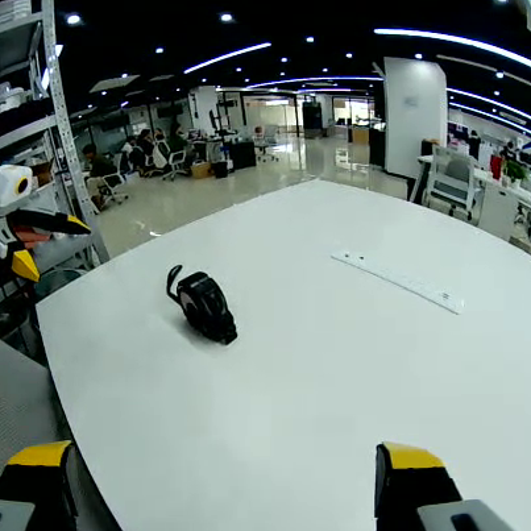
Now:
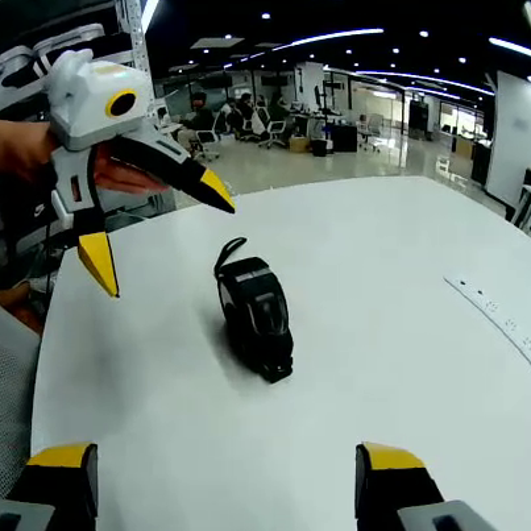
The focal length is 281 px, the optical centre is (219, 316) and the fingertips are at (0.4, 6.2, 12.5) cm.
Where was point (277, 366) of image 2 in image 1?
[227, 333]
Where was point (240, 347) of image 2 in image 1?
[202, 327]
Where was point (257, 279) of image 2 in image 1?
[203, 284]
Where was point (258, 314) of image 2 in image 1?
[210, 302]
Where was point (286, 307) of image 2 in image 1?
[223, 296]
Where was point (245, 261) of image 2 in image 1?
[193, 275]
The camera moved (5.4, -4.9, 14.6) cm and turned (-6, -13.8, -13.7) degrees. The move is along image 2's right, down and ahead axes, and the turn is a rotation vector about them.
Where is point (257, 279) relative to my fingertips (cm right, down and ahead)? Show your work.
In image 1: (203, 284)
Lens distortion: small
With the camera's turn undone = (203, 284) rotated by (6, 13.8, 13.7) degrees = (283, 258)
Shift in x = 283 - 257 = 26 px
Pixels from centre = 283 - 219 = 64 px
Depth = (focal length × move right - pixels from centre × move ahead) / shift = (281 × 5.4 - 64 × 14.6) / 26 = (1517.4 - 934.4) / 26 = 583 / 26 = 22.4 cm
Right of the camera = (x - centre x) × depth / focal length = (257 - 219) × 22.4 / 281 = 3.0 cm
Down from the camera = (y - centre y) × depth / focal length = (279 - 316) × 22.4 / 281 = -2.9 cm
Offset = (right, down, depth) - fingertips = (3.0, -2.9, 22.4) - (0.4, 6.2, 12.5) = (2.6, -9.1, 9.9) cm
Is that point where the fingertips would close? no
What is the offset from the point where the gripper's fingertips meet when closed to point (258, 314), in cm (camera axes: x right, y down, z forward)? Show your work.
In image 1: (210, 302)
Lens distortion: small
With the camera's turn undone = (210, 302) rotated by (6, 13.8, 13.7) degrees = (286, 278)
Shift in y = 278 - 314 = -36 px
Pixels from centre = 278 - 316 = -38 px
Depth = (focal length × move down - pixels from centre × move ahead) / shift = (281 × (-4.9) - (-38) × 14.6) / (-36) = (-1376.9 - (-554.8)) / (-36) = -822.1 / (-36) = 22.8 cm
Right of the camera = (x - centre x) × depth / focal length = (258 - 219) × 22.8 / 281 = 3.2 cm
Down from the camera = (y - centre y) × depth / focal length = (314 - 316) × 22.8 / 281 = -0.2 cm
Offset = (right, down, depth) - fingertips = (3.2, -0.2, 22.8) - (0.4, 6.2, 12.5) = (2.8, -6.4, 10.3) cm
Is that point where the fingertips would close? no
